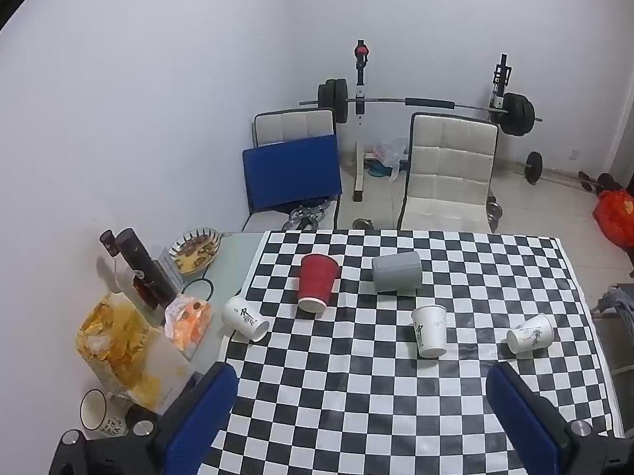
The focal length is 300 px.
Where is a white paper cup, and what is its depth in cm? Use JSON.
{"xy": [430, 331], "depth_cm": 58.7}
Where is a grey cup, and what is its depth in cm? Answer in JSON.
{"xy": [397, 272], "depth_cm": 67.4}
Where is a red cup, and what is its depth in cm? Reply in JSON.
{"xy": [315, 286], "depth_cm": 66.0}
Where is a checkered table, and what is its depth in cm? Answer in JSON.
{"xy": [383, 412], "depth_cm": 54.0}
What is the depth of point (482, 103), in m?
2.08
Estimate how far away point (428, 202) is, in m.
1.47
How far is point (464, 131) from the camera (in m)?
1.24
